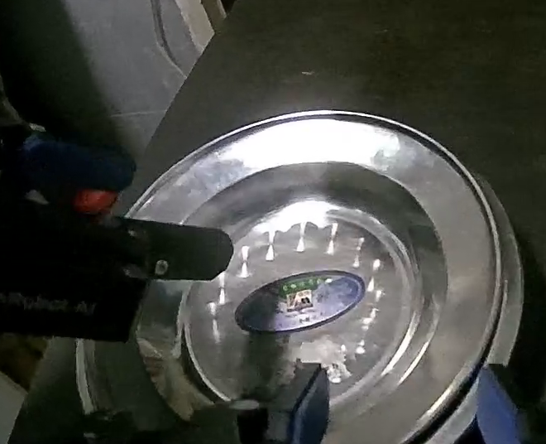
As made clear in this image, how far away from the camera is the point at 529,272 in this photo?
0.216 metres

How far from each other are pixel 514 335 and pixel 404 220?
59 millimetres

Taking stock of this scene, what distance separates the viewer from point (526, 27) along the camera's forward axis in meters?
0.308

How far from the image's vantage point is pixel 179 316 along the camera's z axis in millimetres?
218

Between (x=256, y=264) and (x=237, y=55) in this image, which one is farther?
(x=237, y=55)

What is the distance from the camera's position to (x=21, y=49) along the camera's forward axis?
117.0 cm

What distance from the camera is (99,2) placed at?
3.414 feet

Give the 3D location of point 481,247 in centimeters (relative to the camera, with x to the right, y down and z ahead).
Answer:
(6.1, 0.7, 17.2)

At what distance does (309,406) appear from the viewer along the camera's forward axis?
11.4cm

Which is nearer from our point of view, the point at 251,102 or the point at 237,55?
the point at 251,102

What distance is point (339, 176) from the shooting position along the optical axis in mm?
219

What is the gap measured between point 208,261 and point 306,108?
147mm

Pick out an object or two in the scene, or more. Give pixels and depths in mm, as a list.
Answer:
- steel plate [462, 219]: 181 mm

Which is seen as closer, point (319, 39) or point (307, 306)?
point (307, 306)

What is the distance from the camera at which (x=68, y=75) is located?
3.965 feet

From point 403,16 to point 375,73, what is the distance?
5.4cm

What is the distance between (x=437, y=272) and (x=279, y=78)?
197 millimetres

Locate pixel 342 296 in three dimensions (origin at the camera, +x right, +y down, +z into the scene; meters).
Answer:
(0.023, 0.024, 0.200)
